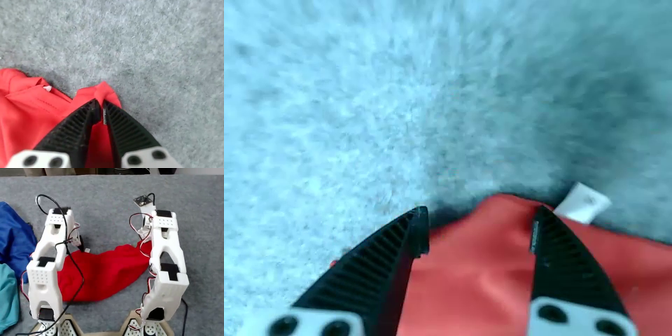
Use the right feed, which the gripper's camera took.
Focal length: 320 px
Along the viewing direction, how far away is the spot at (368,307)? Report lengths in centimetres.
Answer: 8.1 centimeters.
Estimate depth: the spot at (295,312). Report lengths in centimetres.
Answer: 7.4 centimeters.
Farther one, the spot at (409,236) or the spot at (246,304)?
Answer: The spot at (246,304).
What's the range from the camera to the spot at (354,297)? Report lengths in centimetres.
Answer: 8.3 centimeters.
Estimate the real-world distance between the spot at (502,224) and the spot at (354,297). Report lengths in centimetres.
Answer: 7.4 centimeters.
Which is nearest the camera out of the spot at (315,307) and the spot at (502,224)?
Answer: The spot at (315,307).
